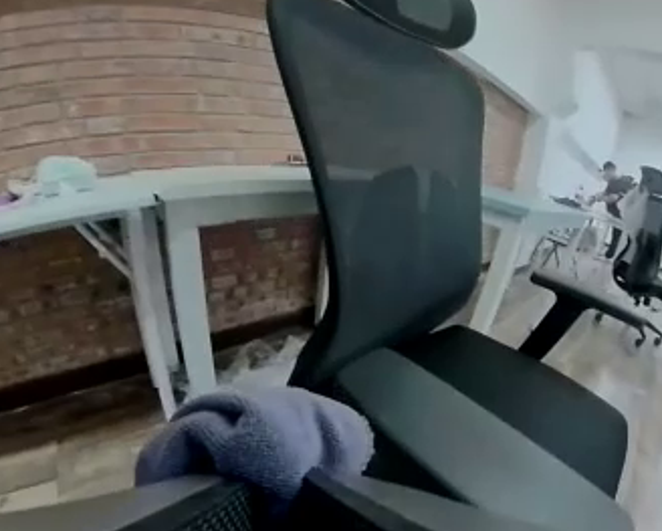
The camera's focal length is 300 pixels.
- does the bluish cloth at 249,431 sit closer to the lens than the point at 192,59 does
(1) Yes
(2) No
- 1
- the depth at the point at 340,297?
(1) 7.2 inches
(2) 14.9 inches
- 2
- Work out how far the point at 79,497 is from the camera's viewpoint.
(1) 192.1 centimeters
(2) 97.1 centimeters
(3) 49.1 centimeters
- 3
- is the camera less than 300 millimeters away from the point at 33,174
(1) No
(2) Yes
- 1
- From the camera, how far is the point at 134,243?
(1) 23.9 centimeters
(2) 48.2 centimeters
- 2
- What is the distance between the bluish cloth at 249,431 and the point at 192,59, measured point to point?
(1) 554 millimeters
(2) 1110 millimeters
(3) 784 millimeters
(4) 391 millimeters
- 2
